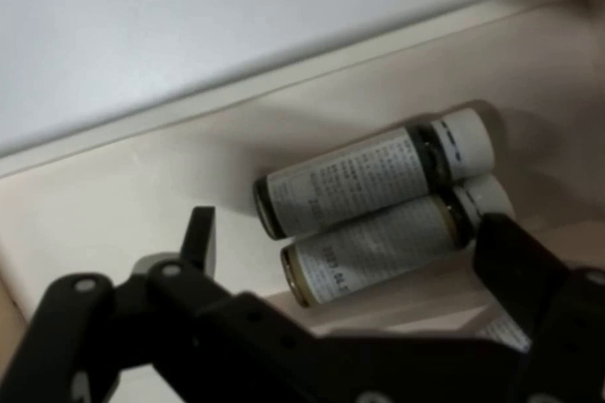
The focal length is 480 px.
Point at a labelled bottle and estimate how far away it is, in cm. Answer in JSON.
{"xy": [390, 168], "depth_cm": 15.9}
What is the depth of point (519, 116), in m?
0.169
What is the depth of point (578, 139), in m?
0.169
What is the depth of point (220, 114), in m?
0.181
